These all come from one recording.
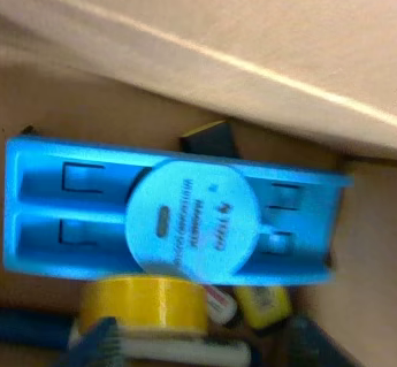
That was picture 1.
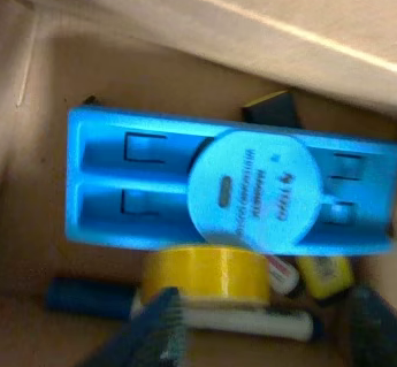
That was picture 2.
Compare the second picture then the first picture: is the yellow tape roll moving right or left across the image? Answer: left
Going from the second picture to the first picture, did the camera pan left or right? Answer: right
